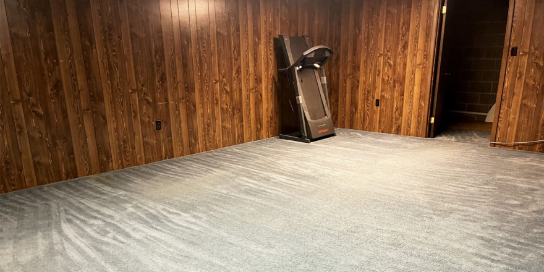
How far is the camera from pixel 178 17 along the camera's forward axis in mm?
3529

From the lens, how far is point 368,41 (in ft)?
15.8

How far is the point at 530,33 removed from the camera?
3.56 meters

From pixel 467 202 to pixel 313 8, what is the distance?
3.48 meters

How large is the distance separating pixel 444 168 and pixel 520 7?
1957 millimetres

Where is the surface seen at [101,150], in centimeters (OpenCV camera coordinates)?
(-163, 14, 322)

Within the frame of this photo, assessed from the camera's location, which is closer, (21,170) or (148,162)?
(21,170)

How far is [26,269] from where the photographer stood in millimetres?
1743

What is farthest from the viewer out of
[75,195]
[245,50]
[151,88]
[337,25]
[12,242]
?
[337,25]

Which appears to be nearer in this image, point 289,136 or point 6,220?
point 6,220

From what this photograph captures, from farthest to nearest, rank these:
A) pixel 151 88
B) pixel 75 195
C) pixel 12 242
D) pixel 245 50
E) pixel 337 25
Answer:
pixel 337 25 → pixel 245 50 → pixel 151 88 → pixel 75 195 → pixel 12 242

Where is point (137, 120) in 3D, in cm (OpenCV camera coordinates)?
(-136, -16, 341)

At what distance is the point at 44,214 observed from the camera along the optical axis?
7.78ft

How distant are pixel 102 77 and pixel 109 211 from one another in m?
1.35

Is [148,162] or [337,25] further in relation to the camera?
[337,25]

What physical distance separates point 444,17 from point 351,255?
3.59 m

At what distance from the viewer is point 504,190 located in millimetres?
2674

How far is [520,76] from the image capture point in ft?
12.1

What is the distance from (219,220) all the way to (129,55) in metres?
1.96

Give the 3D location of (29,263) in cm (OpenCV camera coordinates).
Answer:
(-129, 68, 180)

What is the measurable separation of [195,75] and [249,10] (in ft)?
3.65

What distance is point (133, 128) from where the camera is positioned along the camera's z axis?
11.1 ft

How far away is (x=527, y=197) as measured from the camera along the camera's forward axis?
2.53m
